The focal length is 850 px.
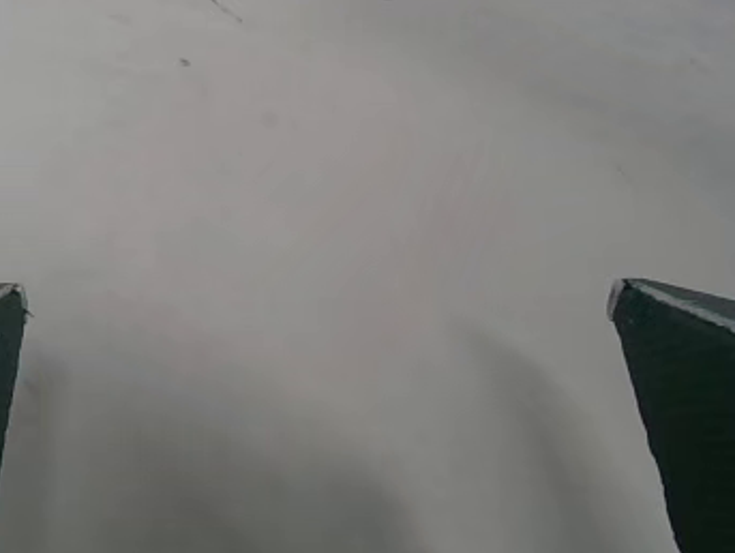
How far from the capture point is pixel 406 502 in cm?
11.4

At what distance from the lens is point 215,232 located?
14.2 centimetres

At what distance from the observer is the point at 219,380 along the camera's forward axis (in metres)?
0.123

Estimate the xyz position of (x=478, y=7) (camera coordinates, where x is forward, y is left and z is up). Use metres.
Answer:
(0.189, -0.024, 0.058)

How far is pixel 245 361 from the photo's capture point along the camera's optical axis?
125 mm

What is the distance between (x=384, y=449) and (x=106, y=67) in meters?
0.103

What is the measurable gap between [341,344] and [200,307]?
2.3cm

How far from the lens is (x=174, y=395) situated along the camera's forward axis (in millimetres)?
121

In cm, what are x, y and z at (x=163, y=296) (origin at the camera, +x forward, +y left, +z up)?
(13.2, 3.2, -0.3)

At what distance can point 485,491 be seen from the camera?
0.116m

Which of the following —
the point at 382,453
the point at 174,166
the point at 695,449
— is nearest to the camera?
the point at 695,449

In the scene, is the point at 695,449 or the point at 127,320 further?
the point at 127,320

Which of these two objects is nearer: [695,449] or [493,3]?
[695,449]

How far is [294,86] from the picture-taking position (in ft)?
0.556

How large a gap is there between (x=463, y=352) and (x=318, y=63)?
75 millimetres

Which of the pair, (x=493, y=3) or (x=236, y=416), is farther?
(x=493, y=3)

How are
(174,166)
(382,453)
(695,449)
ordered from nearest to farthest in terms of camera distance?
(695,449), (382,453), (174,166)

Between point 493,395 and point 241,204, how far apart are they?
0.054m

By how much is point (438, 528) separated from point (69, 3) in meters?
0.143

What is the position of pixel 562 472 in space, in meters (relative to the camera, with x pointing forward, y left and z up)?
(0.118, -0.025, -0.026)

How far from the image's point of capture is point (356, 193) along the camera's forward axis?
149 mm

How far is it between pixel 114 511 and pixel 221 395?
0.074 ft

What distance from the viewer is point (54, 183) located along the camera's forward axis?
5.84 inches
